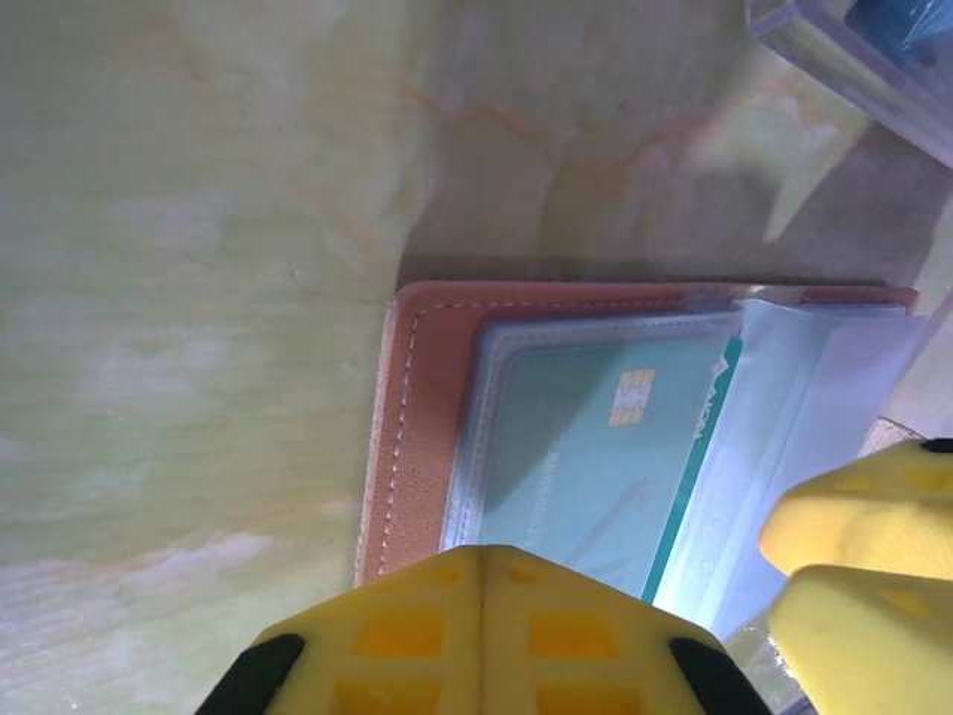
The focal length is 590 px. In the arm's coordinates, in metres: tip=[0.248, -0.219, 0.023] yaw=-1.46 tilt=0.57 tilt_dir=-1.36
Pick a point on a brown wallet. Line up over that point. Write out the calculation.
Brown wallet: pixel (414, 447)
Where the gripper would land: (473, 529)
Gap right in the image ≈ -0.008 m
Gap up in the image ≈ 0.017 m
Image right, in the arm's axes = (cos(yaw), sin(yaw)) = (cos(-1.46), sin(-1.46)) = (0.111, -0.994)
Image up, in the arm's axes = (-sin(yaw), cos(yaw)) = (0.994, 0.111)
Move = gap right · image right + gap up · image up = -0.008 · (0.111, -0.994) + 0.017 · (0.994, 0.111) = (0.016, 0.010) m
Target = tip + move = (0.248, -0.219) + (0.016, 0.010) = (0.264, -0.209) m
Length of the move = √(0.016² + 0.010²) = 0.019 m
Lined up before moving (within 0.02 m)? 0.019 < 0.02, so yes
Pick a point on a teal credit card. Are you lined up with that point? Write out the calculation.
Teal credit card: pixel (596, 455)
Where the gripper would land: (473, 529)
Gap right in the image ≈ 0.025 m
Gap up in the image ≈ 0.007 m
Image right, in the arm's axes = (cos(yaw), sin(yaw)) = (cos(-1.46), sin(-1.46)) = (0.111, -0.994)
Image up, in the arm's axes = (-sin(yaw), cos(yaw)) = (0.994, 0.111)
Move = gap right · image right + gap up · image up = 0.025 · (0.111, -0.994) + 0.007 · (0.994, 0.111) = (0.010, -0.024) m
Target = tip + move = (0.248, -0.219) + (0.010, -0.024) = (0.258, -0.243) m
Length of the move = √(0.010² + (-0.024)²) = 0.026 m
Lined up (within 0.02 m)? 0.026 ≥ 0.02, so no
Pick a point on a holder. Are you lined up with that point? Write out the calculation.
Holder: pixel (864, 67)
Where the gripper would land: (473, 529)
Gap right in the image ≈ 0.084 m
Gap up in the image ≈ 0.070 m
Image right, in the arm's axes = (cos(yaw), sin(yaw)) = (cos(-1.46), sin(-1.46)) = (0.111, -0.994)
Image up, in the arm's axes = (-sin(yaw), cos(yaw)) = (0.994, 0.111)
Move = gap right · image right + gap up · image up = 0.084 · (0.111, -0.994) + 0.070 · (0.994, 0.111) = (0.079, -0.076) m
Target = tip + move = (0.248, -0.219) + (0.079, -0.076) = (0.327, -0.295) m
Length of the move = √(0.079² + (-0.076)²) = 0.110 m
Lined up (within 0.02 m)? 0.110 ≥ 0.02, so no
